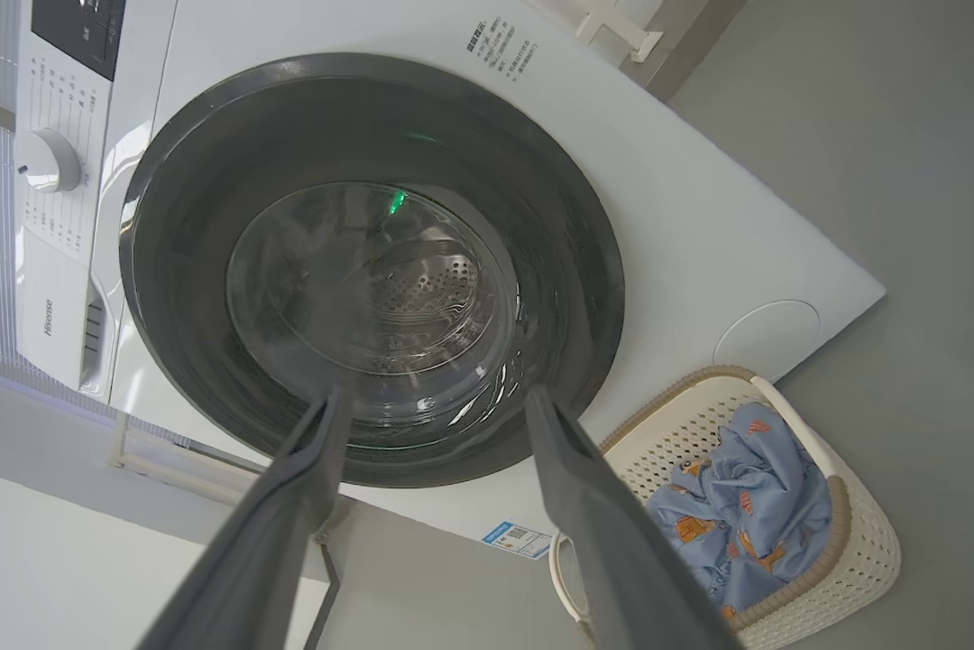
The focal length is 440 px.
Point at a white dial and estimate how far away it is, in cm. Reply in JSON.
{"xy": [48, 163], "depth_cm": 36.5}
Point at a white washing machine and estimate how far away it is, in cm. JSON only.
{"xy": [360, 190], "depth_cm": 39.0}
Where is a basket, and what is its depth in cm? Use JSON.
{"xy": [668, 434], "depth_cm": 49.2}
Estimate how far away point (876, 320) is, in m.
0.433
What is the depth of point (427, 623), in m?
0.905
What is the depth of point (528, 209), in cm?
34.0
